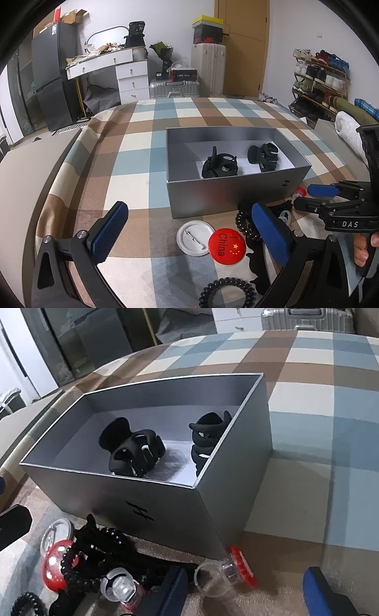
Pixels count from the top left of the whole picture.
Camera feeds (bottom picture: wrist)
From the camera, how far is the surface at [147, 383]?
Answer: Roughly 7.7 inches
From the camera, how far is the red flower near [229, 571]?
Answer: Roughly 4.4 inches
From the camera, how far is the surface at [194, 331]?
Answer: Roughly 64.7 inches
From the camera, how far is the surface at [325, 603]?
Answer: Roughly 2.7 inches
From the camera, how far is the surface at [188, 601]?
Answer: Roughly 4.7 inches
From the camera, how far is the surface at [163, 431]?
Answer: Roughly 8.8 inches
